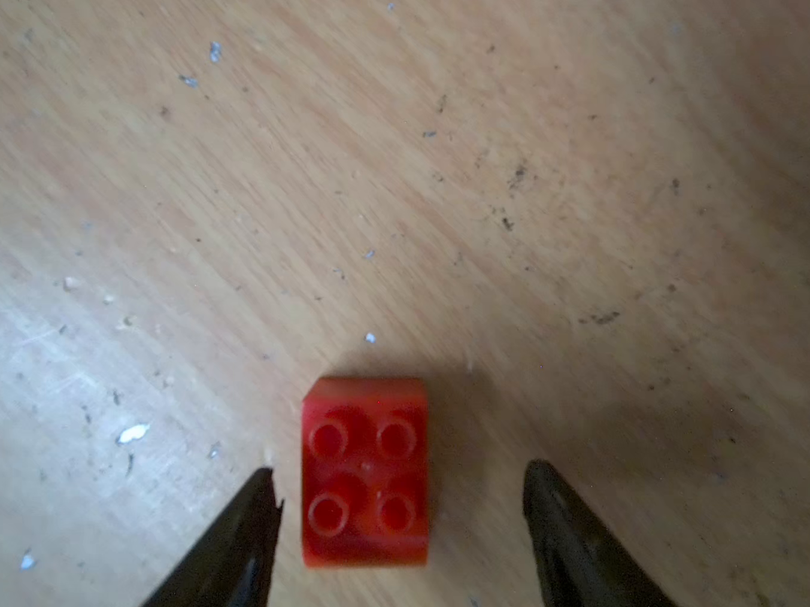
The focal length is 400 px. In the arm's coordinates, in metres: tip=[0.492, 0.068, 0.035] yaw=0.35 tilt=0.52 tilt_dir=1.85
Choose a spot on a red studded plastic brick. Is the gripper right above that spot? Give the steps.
Red studded plastic brick: pixel (364, 417)
Where the gripper would land: (392, 482)
Error right in the image ≈ -0.007 m
Error up in the image ≈ 0.014 m
Image right, in the arm's axes = (cos(yaw), sin(yaw)) = (cos(0.35), sin(0.35)) = (0.939, 0.343)
Image up, in the arm's axes = (-sin(yaw), cos(yaw)) = (-0.343, 0.939)
Move = error right * image right + error up * image up = -0.007 * (0.939, 0.343) + 0.014 * (-0.343, 0.939) = (-0.011, 0.011) m
Goal = tip + move = (0.492, 0.068) + (-0.011, 0.011) = (0.481, 0.079) m
Distance to move = sqrt((-0.011)^2 + 0.011^2) = 0.016 m
Lined up (within 0.02 m)? 0.016 < 0.02, so yes
